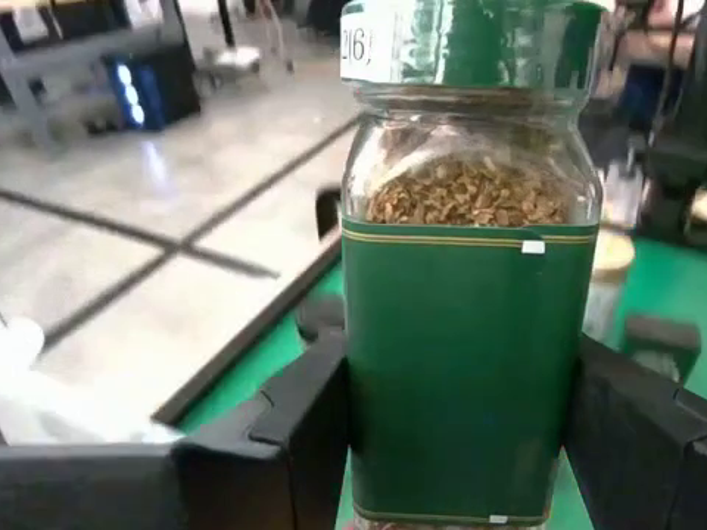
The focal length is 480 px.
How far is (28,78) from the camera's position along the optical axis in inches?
116.89

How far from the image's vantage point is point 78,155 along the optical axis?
10.449ft

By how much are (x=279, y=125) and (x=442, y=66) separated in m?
3.504

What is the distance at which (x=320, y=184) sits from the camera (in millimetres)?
2649

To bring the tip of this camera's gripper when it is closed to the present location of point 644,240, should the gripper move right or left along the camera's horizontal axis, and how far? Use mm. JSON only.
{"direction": "right", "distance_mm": 368}

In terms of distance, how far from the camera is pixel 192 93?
353.8 cm

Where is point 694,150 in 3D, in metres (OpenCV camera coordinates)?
(0.395, -0.133, 0.511)

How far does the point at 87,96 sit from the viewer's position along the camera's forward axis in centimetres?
334.0

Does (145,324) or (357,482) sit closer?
(357,482)

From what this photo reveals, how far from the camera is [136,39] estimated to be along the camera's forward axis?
3.289 meters

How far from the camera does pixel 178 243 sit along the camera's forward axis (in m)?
2.274

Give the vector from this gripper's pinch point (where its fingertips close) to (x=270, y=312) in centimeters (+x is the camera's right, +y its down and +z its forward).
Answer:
(-11.0, 3.2, 42.1)

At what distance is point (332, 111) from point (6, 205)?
6.717 feet

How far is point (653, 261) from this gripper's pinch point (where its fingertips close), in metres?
0.578

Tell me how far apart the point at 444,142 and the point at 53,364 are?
6.449 ft

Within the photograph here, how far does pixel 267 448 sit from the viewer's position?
0.191ft

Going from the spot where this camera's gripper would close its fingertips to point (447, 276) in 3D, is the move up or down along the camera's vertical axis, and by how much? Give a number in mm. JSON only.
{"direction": "up", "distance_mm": 18}

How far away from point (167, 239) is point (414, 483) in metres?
2.383

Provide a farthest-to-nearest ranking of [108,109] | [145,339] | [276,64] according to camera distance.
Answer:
[276,64]
[108,109]
[145,339]

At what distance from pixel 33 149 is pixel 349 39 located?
3.906 metres

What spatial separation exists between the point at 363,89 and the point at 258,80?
15.156 ft

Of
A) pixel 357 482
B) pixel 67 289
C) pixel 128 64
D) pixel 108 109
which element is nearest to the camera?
pixel 357 482

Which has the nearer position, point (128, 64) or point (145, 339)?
point (145, 339)

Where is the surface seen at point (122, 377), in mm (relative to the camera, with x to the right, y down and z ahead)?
(-748, 369, 1638)

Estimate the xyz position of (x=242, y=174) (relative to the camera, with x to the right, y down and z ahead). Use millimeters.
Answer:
(-625, -517, 2809)

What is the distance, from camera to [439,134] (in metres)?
0.074
